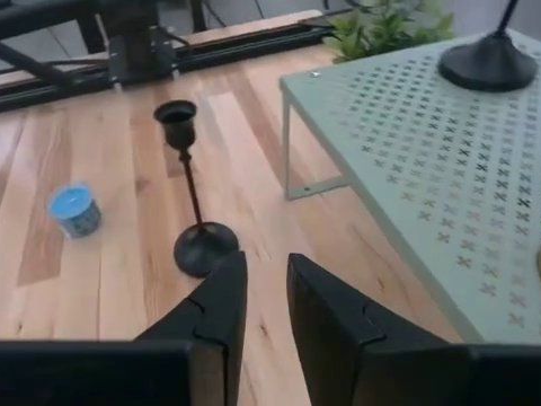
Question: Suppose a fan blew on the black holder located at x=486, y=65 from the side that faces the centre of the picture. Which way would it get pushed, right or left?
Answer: right

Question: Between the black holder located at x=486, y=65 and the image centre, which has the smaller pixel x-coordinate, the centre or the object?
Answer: the centre

